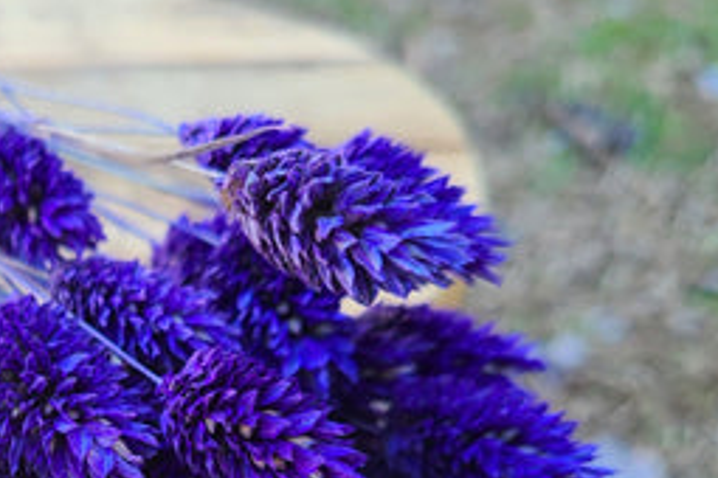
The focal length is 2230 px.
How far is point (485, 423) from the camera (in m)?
0.310
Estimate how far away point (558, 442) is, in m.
0.307
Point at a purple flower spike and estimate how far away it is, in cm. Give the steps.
Position in the image: (361, 220)
Opposite edges: (221, 189), (502, 248)
Size in the image = sqrt((502 - 221)**2 + (248 - 189)**2) = 287 px
Real size ~ 3.7 cm
Depth = focal length * real size / size in the image = 2230 * 3.7 / 287 = 28.7 cm
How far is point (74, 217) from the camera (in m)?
0.324
